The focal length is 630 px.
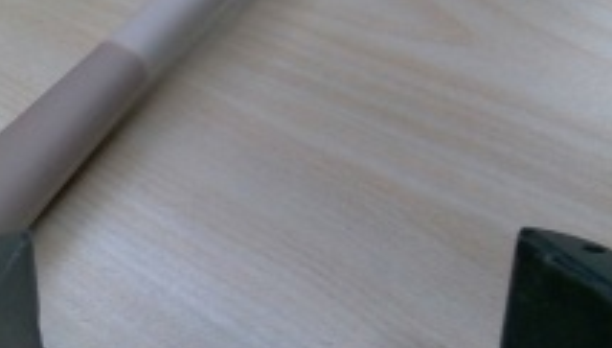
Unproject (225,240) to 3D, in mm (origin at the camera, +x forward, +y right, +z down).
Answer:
(135, -18, 15)

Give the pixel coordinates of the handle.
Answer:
(81, 116)

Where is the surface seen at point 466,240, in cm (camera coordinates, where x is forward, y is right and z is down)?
(14.1, 3.4, 1.5)

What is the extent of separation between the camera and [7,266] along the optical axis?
0.077m

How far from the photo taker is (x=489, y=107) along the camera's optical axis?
0.162 meters

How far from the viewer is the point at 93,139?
139mm

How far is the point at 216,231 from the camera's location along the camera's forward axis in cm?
13.6

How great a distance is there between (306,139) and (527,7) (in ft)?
0.248

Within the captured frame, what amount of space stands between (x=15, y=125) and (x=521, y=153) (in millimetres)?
114

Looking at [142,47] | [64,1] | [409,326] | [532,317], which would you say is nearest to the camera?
[532,317]

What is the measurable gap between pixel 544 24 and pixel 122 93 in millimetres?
112

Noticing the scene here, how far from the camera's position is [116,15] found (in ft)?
0.559

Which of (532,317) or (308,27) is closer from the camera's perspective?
(532,317)

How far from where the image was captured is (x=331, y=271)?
5.26 inches

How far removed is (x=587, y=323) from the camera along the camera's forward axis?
8.1cm

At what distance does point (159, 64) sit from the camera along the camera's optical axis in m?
0.154

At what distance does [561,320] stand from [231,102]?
9.5cm

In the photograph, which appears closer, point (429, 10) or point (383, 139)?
point (383, 139)
